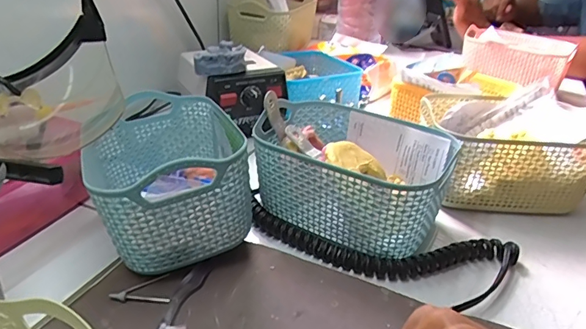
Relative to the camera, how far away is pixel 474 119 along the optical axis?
49.9 cm

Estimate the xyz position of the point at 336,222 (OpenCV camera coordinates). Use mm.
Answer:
(35, 47, 364)

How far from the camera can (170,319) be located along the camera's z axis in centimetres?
30.1

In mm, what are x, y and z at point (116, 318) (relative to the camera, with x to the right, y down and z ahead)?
(-121, 105, 307)

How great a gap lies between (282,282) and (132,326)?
109 mm

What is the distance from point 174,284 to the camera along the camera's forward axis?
0.327m

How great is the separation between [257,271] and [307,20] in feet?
1.827

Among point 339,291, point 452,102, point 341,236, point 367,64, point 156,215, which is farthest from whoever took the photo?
point 367,64

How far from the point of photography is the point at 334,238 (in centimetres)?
37.5

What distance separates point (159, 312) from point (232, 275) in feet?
0.204

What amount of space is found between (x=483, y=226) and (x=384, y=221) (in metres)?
0.137

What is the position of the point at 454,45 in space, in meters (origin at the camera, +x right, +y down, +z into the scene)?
(0.354, -0.261, 0.982)

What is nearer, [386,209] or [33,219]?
[386,209]

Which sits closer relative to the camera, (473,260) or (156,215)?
(156,215)

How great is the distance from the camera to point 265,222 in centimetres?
39.6

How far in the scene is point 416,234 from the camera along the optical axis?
0.351 m

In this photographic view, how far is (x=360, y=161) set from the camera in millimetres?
391

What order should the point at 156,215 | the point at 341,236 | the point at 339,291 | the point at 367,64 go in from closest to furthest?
the point at 156,215 → the point at 339,291 → the point at 341,236 → the point at 367,64

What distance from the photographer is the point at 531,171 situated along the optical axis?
1.344ft

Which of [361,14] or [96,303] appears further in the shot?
[361,14]

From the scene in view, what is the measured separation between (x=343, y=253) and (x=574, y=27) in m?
1.314

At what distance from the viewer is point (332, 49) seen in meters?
0.744

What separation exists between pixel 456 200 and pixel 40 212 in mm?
377
